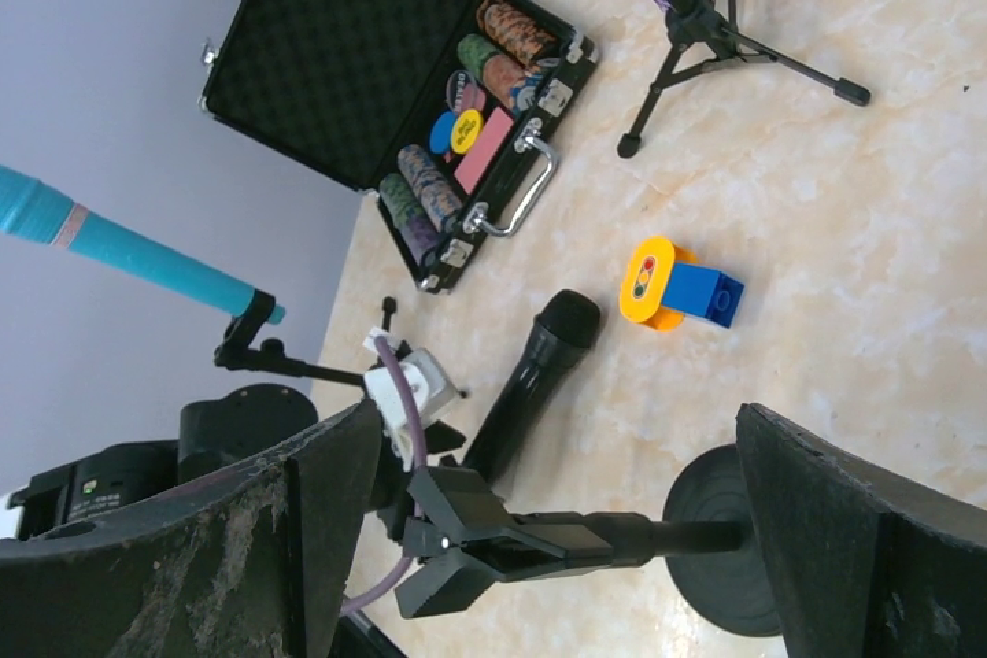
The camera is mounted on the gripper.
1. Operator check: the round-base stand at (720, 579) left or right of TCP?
Right.
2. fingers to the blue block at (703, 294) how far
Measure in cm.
Approximately 25.1 centimeters.
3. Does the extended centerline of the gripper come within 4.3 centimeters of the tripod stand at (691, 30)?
No.
